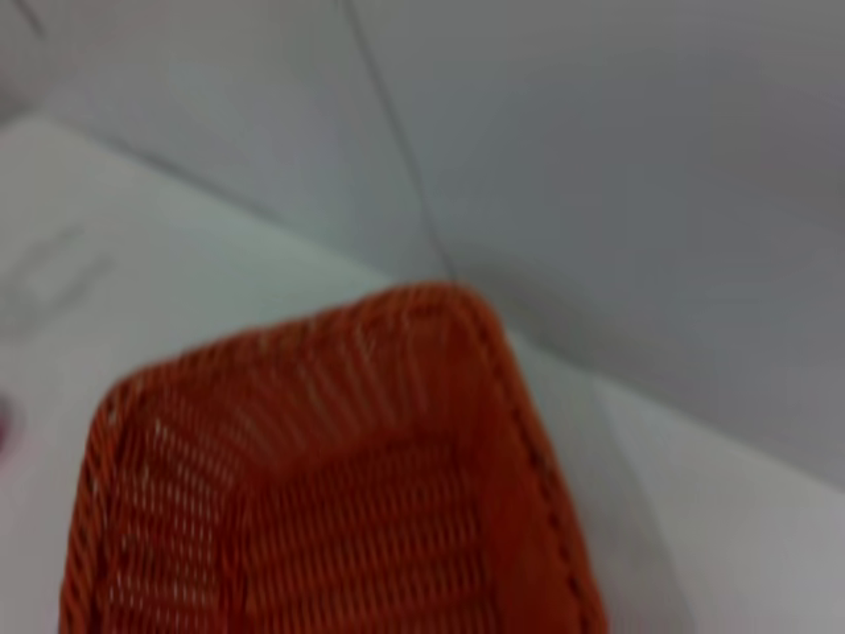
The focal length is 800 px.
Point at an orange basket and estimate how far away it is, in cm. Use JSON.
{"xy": [341, 469], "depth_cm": 44.7}
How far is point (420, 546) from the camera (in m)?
0.407
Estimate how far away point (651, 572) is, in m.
0.373
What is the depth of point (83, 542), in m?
0.347
